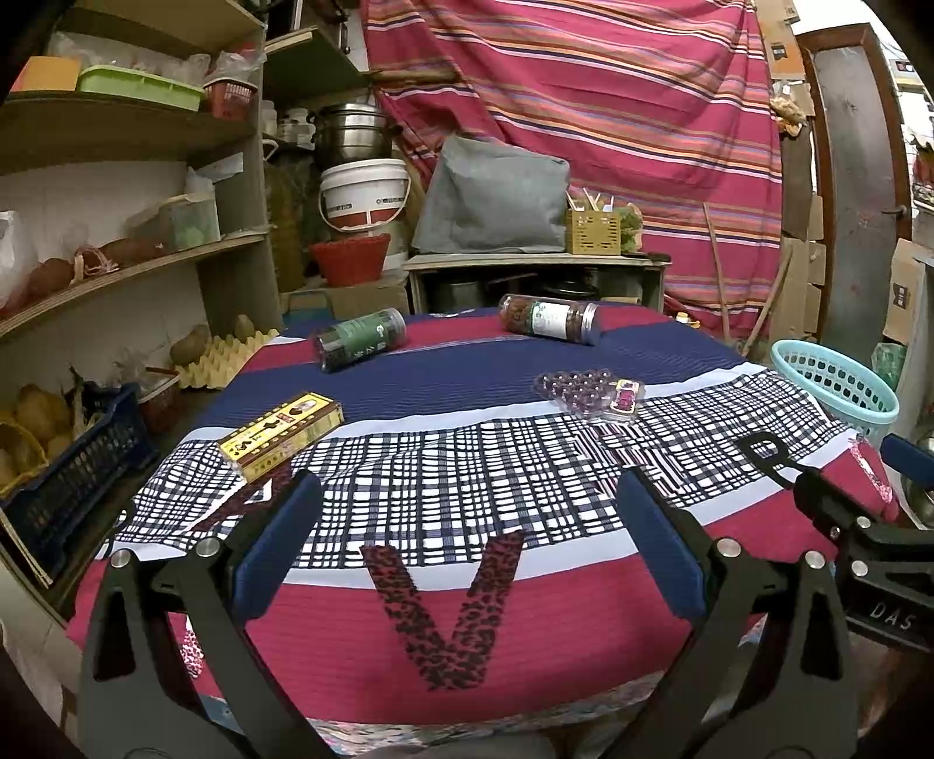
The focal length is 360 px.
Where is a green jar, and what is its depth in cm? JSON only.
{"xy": [361, 348], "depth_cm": 47.0}
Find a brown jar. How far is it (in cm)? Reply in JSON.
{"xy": [550, 320], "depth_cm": 49.0}
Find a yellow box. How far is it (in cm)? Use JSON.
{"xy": [281, 437], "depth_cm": 28.4}
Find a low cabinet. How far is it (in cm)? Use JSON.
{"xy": [537, 281], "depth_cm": 109.0}
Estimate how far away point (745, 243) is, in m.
1.250
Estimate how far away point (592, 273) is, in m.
1.102
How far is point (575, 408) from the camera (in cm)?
32.9
